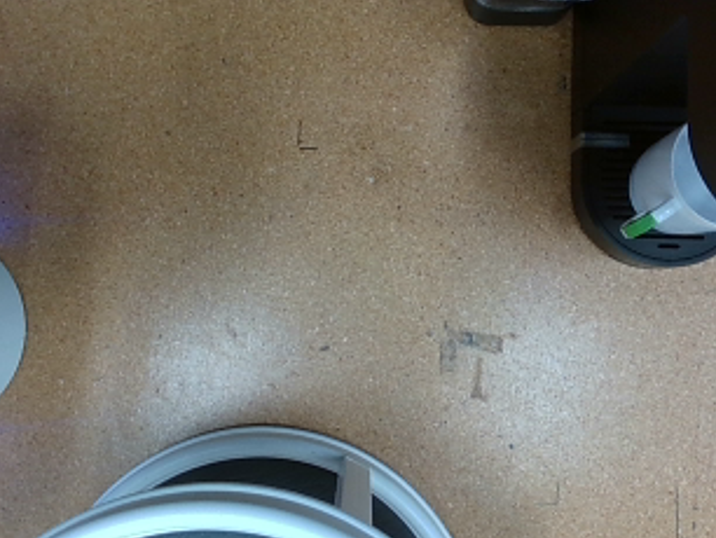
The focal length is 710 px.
How far into the scene is the spot at pixel (485, 253), counting from the camera? Reply in plain English.
Answer:
Close to 516 mm.
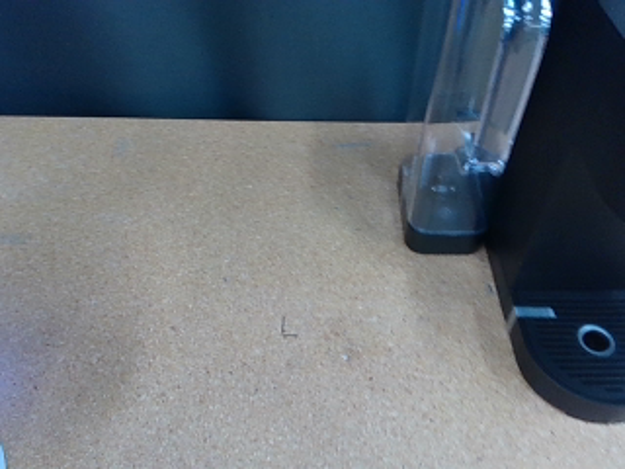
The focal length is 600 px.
How far into the scene is the spot at pixel (73, 370), counting from the camera? Reply in plain English.
Answer:
Close to 492 mm.
